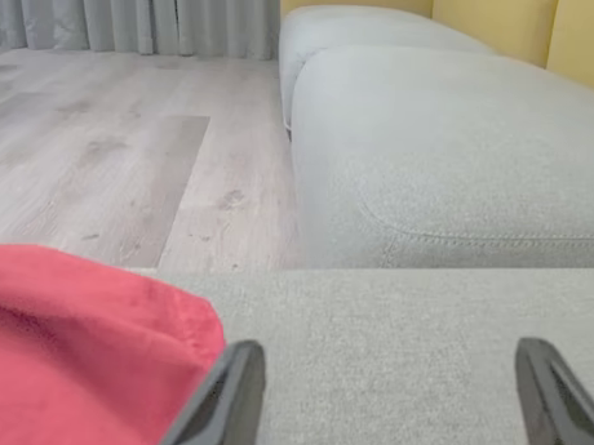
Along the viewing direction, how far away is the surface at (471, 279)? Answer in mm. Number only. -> 362
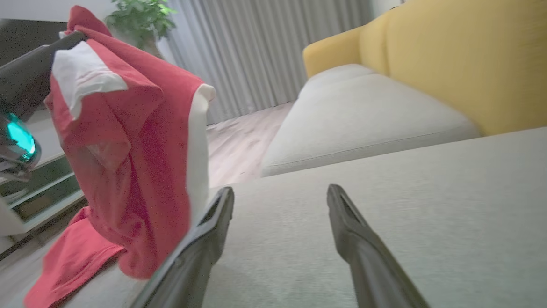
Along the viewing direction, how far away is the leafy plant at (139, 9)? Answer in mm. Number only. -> 2913
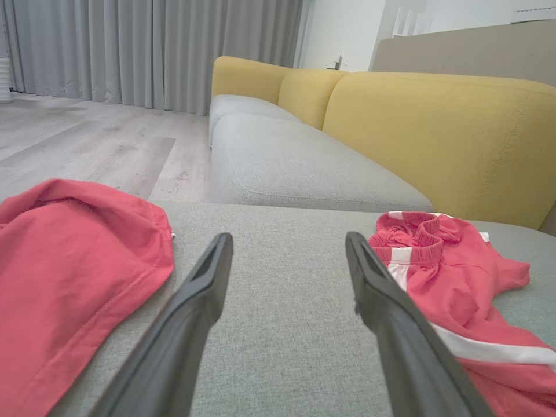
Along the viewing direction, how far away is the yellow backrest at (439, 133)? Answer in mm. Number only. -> 818
